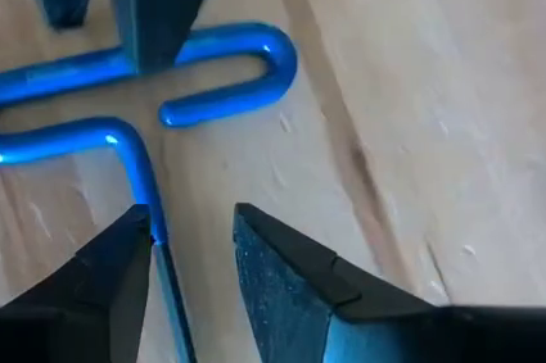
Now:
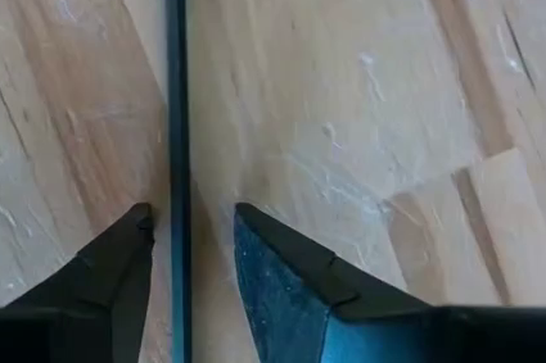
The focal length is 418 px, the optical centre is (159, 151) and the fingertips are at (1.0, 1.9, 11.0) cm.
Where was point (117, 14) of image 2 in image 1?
[84, 227]
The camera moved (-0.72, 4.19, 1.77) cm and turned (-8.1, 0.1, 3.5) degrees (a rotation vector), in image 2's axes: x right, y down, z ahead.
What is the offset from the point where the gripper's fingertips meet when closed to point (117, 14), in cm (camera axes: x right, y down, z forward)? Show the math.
In image 1: (84, 227)
Lens distortion: small
With the camera's turn undone = (84, 227) rotated by (8.1, -0.1, -3.5) degrees = (87, 172)
Disparity in y = 172 − 14 = 158 px
Pixels from centre = 172 − 151 = 21 px
Depth = (focal length × move down − pixels from centre × move ahead) / disparity = (418 × 4.19 − 21 × 1.77) / 158 = (1751.42 − 37.17) / 158 = 1714.25 / 158 = 10.8 cm
Right of the camera = (x − centre x) × depth / focal length = (117 − 159) × 10.8 / 418 = -1.1 cm
Down from the camera = (y − centre y) × depth / focal length = (14 − 151) × 10.8 / 418 = -3.5 cm
From the fingertips = (right, down, depth) − fingertips = (-1.1, -3.5, 10.8) − (1.0, 1.9, 11.0) = (-2.1, -5.4, -0.2) cm
Between the fingers? no
